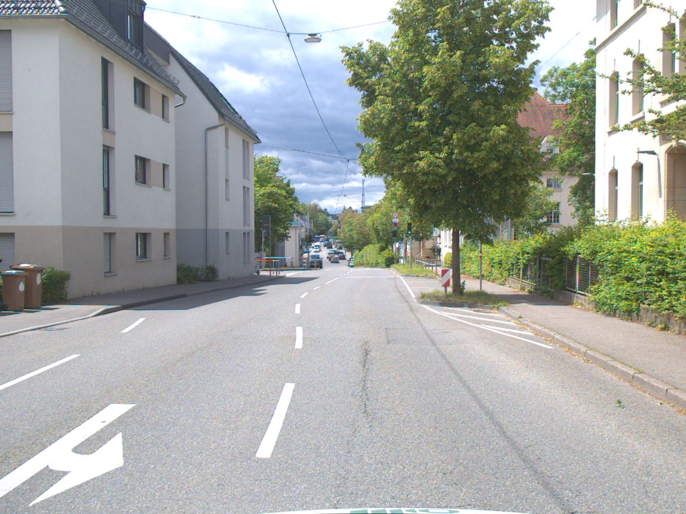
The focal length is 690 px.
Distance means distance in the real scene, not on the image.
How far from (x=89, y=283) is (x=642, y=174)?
19809 millimetres

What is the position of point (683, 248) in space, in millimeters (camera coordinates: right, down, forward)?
(5822, -139, 11629)

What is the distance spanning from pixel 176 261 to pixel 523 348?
907 inches

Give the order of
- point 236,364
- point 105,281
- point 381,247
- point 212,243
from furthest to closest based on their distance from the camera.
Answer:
point 381,247 → point 212,243 → point 105,281 → point 236,364

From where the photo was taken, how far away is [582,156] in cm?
4597

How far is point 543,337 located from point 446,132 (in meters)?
8.90

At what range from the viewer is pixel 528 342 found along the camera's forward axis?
39.2 feet

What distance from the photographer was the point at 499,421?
251 inches

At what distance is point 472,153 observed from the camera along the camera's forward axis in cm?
1947

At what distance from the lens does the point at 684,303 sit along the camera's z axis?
1149cm

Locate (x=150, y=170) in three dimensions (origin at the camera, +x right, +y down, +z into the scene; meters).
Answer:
(-7.80, -3.35, 28.44)

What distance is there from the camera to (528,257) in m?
24.4

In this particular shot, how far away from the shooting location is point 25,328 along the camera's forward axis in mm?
13944

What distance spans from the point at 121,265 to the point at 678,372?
20.8 meters

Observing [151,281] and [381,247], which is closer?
[151,281]

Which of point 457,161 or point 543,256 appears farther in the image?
point 543,256

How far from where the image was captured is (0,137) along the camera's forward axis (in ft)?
68.7

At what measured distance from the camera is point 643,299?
13264 mm

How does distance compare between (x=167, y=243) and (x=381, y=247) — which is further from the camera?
(x=381, y=247)

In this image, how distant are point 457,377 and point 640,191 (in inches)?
794

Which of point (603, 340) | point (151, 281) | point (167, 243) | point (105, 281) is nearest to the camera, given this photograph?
point (603, 340)

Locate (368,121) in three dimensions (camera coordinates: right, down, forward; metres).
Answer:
(0.75, -3.84, 20.46)

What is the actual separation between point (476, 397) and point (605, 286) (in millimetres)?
9144
